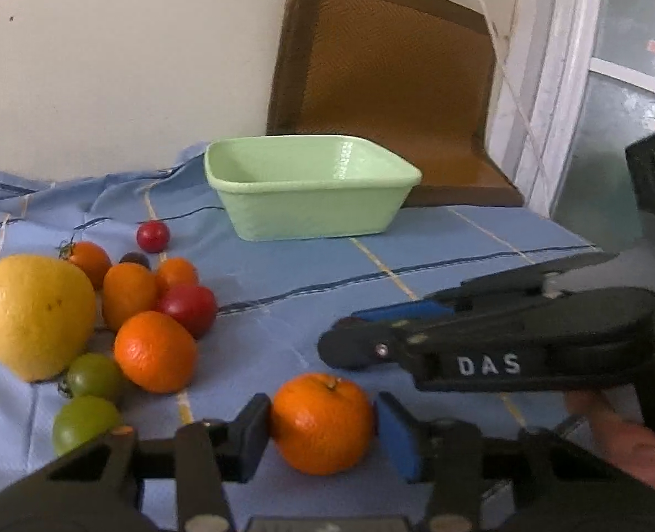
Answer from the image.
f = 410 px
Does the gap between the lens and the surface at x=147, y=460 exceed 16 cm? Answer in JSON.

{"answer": false}

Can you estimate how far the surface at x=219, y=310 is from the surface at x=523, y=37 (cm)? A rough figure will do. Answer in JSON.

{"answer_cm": 65}

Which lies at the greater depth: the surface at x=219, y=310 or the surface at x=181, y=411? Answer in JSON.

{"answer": "surface at x=219, y=310"}

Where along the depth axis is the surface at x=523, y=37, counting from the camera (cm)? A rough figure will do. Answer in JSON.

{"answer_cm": 56}

